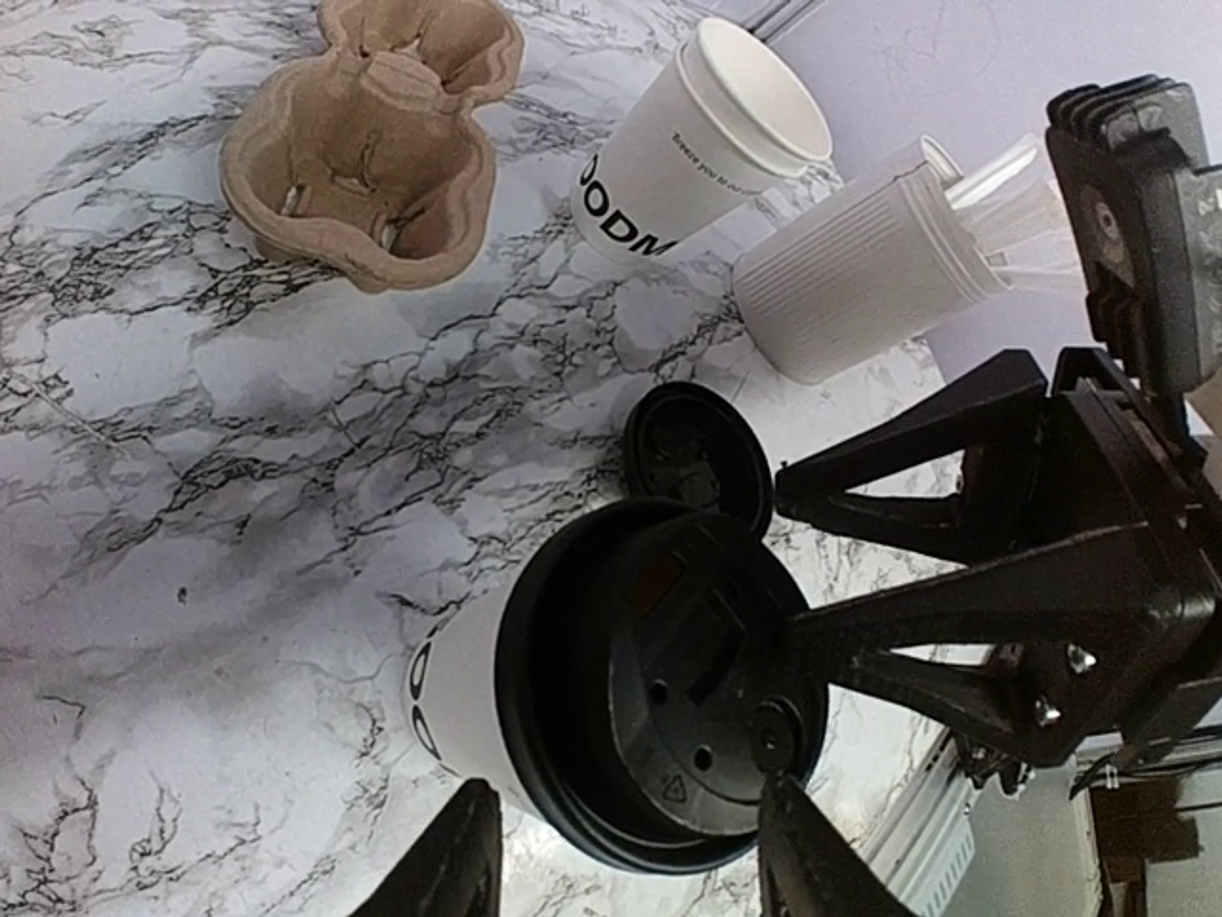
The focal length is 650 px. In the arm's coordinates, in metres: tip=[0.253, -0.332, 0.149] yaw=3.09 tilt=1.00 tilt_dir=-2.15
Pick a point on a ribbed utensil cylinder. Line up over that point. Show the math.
Ribbed utensil cylinder: at (860, 277)
Going straight down, the gripper lands at: (546, 792)
Error right in the image ≈ 0.211 m
Error up in the image ≈ 0.244 m
Image right, in the arm's axes = (cos(yaw), sin(yaw)) = (cos(3.09), sin(3.09)) = (-0.999, 0.052)
Image up, in the arm's axes = (-sin(yaw), cos(yaw)) = (-0.052, -0.999)
Move = error right × image right + error up × image up = 0.211 × (-0.999, 0.052) + 0.244 × (-0.052, -0.999) = (-0.223, -0.233) m
Goal = tip + move = (0.253, -0.332) + (-0.223, -0.233) = (0.030, -0.565) m
Distance to move = √((-0.223)² + (-0.233)²) = 0.323 m
Already lined up (within 0.02 m)? 0.323 ≥ 0.02, so no
